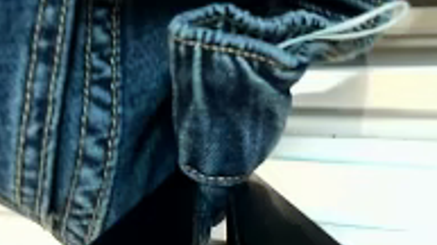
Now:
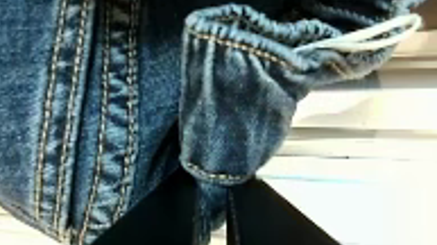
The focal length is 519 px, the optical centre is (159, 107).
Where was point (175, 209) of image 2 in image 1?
on the gripper
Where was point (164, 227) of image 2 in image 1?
on the gripper
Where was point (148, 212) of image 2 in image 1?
on the gripper
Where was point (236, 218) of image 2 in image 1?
on the gripper
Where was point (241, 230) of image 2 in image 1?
on the gripper
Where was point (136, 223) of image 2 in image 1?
on the gripper
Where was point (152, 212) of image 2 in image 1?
on the gripper
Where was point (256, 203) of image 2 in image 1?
on the gripper
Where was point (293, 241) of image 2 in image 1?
on the gripper
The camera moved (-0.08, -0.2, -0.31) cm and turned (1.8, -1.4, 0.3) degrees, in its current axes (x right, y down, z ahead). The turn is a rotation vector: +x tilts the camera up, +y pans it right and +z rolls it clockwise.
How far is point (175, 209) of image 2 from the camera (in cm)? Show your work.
Match in image 1: it moves with the camera, so can't triangulate
Depth by eye ~ 12.4 cm
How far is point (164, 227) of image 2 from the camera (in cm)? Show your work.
Match in image 1: it moves with the camera, so can't triangulate
Depth by eye ~ 11.4 cm
